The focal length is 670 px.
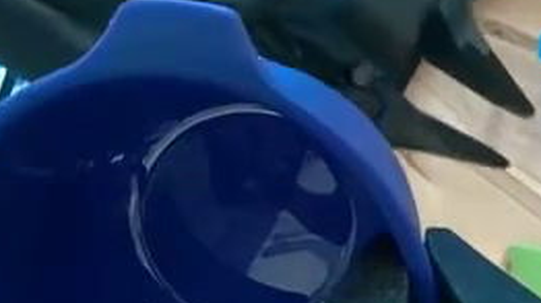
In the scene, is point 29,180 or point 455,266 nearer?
point 455,266

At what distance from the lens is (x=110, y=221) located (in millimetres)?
137

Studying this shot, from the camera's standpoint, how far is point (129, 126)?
0.418 feet

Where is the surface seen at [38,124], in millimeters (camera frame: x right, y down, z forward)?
(-36, -4, 112)

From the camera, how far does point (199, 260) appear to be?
139mm

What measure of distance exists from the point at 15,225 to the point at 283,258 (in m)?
0.050

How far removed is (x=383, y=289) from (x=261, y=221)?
0.190ft

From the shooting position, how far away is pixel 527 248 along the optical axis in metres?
0.342

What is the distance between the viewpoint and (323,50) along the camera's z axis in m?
0.258

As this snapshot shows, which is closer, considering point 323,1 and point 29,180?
point 29,180

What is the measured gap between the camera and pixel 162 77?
100 mm

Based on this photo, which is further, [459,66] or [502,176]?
[502,176]

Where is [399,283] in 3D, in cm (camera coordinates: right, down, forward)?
(1.6, 1.6, 8.1)

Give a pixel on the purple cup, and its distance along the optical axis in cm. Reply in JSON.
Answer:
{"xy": [166, 236], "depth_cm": 14.0}

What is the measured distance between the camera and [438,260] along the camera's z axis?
8.9 centimetres

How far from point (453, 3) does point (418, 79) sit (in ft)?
0.941

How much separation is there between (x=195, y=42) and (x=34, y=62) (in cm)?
13.7

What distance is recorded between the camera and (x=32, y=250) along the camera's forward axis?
128 millimetres
